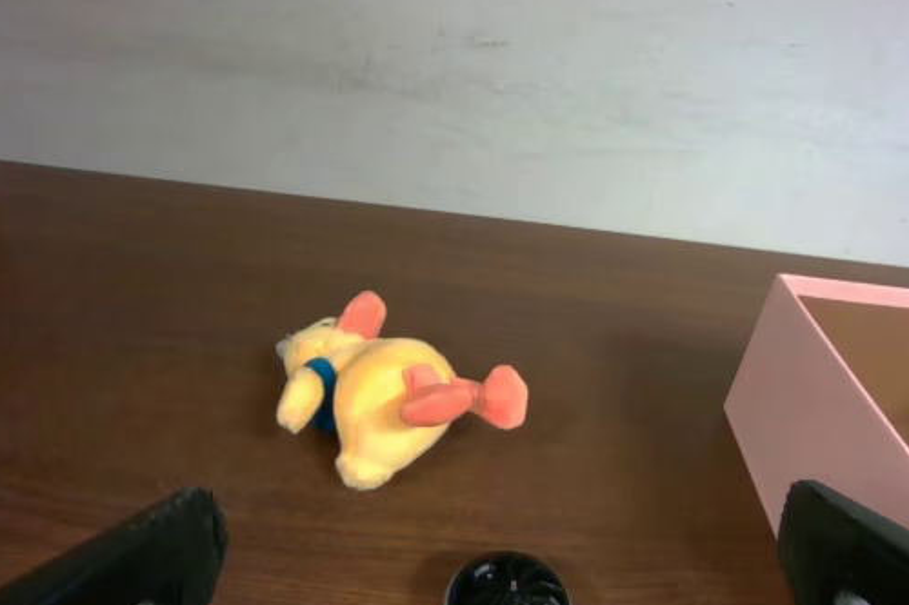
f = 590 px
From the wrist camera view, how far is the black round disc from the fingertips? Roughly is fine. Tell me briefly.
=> Something like 17 centimeters.
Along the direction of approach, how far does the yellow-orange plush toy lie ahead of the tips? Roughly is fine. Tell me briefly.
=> 18 centimeters.
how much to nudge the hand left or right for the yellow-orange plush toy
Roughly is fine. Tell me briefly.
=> Roughly 6 centimeters left for the yellow-orange plush toy.
